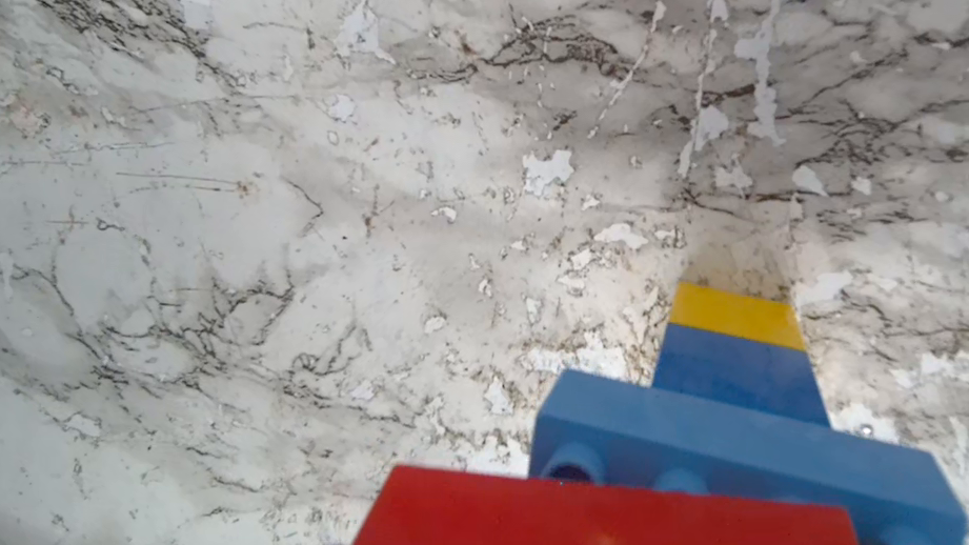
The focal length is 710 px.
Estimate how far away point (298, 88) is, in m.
0.220
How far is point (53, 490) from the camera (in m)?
0.263
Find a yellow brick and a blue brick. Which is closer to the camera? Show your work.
Yellow brick: pixel (714, 311), depth ≈ 18.2 cm
Blue brick: pixel (616, 435), depth ≈ 10.4 cm
Depths: 10.4 < 18.2
Closer to the camera: blue brick
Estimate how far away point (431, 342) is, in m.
0.221
